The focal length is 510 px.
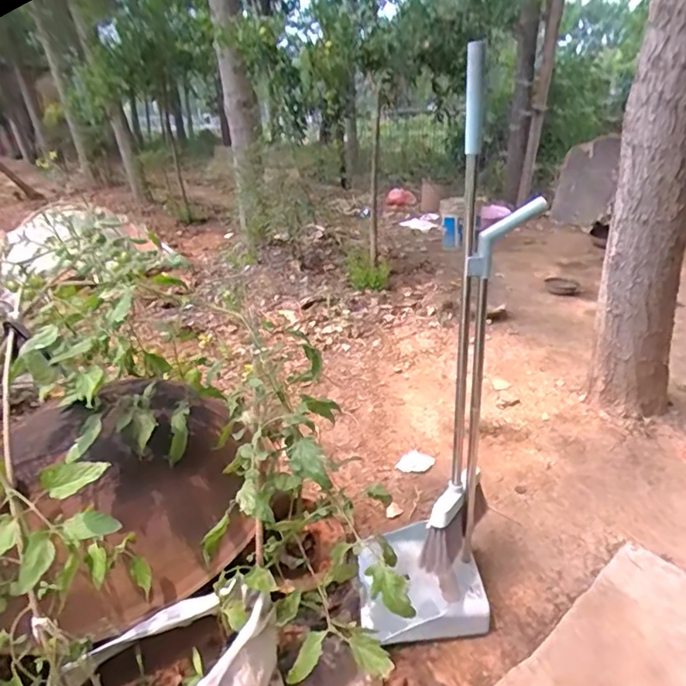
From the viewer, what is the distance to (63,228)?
1.040 meters

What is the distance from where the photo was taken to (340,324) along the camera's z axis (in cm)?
241.1

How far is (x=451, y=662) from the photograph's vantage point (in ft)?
3.151

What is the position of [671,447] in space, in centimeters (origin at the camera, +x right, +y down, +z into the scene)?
(97.6, 31.2, 151.4)

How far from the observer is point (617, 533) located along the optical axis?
1.207 meters

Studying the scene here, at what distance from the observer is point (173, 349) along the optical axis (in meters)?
2.503

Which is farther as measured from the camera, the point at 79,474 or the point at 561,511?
the point at 561,511

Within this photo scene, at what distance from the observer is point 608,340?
158.5 cm

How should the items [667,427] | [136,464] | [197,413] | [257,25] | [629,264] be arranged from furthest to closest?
[257,25]
[667,427]
[629,264]
[197,413]
[136,464]

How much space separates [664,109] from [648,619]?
112.7 centimetres

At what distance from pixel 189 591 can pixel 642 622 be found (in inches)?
34.53

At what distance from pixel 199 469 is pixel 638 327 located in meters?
1.294

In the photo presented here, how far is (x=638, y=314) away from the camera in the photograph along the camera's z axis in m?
1.484

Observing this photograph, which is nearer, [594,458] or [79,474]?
[79,474]

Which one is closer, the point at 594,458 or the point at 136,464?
the point at 136,464

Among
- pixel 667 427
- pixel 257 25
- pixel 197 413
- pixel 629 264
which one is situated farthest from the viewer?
pixel 257 25

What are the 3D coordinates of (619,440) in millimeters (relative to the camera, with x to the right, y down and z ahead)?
(828, 293, 1524)

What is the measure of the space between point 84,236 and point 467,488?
93.0 cm

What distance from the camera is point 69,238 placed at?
3.536 feet

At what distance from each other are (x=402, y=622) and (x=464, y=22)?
2389 millimetres

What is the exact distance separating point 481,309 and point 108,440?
73.0 centimetres

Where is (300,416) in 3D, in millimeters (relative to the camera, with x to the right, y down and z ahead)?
(-73, 127, 883)

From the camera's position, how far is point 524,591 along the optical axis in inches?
42.50
